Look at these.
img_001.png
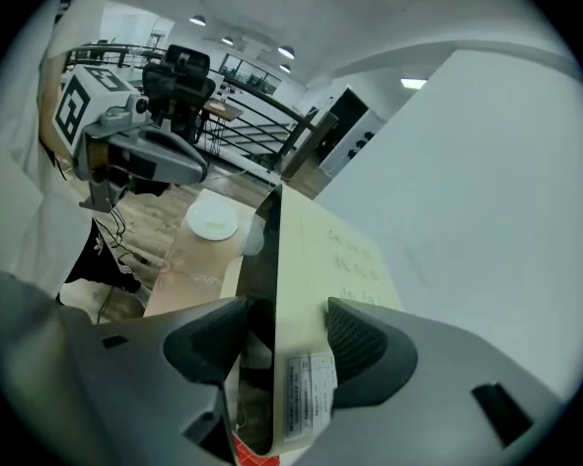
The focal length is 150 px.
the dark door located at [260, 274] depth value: 11 centimeters
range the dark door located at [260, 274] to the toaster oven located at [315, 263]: 4 centimeters
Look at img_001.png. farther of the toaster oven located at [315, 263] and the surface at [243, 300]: the toaster oven located at [315, 263]
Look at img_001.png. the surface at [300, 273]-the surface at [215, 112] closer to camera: the surface at [300, 273]
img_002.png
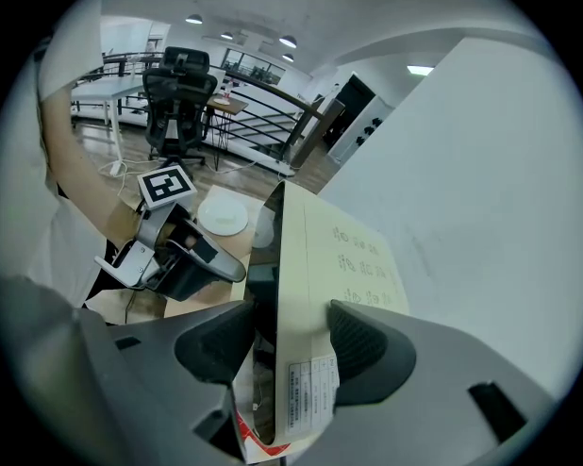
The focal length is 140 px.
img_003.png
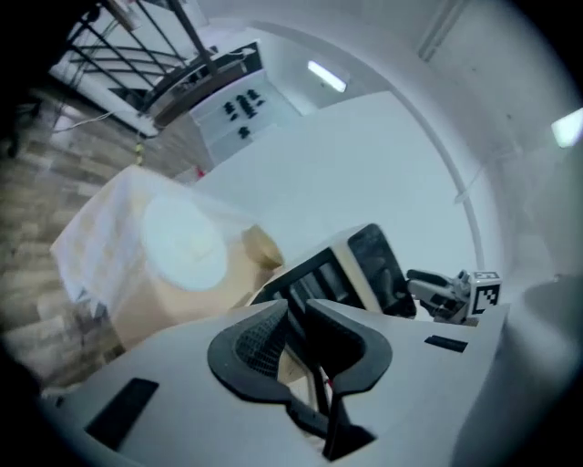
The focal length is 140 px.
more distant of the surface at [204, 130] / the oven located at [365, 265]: the surface at [204, 130]
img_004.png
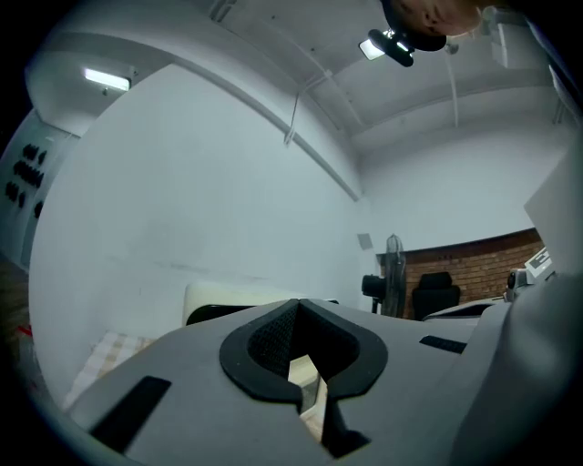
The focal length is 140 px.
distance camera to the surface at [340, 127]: 170 centimeters
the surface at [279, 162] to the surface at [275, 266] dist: 67 centimeters
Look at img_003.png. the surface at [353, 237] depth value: 23 centimeters
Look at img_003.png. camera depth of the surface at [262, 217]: 73 centimeters
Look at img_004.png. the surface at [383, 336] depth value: 5 centimeters
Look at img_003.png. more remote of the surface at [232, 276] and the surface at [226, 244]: the surface at [226, 244]
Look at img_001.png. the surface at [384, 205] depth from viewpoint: 56 centimeters
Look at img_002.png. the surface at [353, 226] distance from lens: 15 centimeters
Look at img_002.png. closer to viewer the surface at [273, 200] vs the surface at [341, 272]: the surface at [341, 272]
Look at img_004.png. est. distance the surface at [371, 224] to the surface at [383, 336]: 185 centimeters
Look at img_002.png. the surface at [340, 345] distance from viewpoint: 7 centimeters
